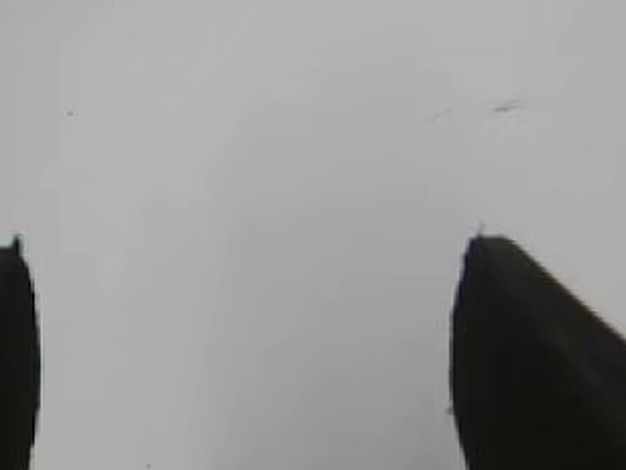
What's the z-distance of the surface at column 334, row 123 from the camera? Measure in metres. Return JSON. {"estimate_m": 0.409}
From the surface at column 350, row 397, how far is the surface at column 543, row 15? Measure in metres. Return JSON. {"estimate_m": 0.196}
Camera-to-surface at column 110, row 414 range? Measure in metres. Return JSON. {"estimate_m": 0.350}
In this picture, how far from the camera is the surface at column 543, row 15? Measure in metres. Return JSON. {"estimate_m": 0.440}
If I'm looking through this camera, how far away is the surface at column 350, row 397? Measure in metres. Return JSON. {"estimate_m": 0.356}
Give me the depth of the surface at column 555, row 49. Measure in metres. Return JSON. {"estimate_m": 0.431}
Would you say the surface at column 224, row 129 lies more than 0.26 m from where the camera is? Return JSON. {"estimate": true}
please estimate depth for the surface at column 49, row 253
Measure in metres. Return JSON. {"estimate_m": 0.377}
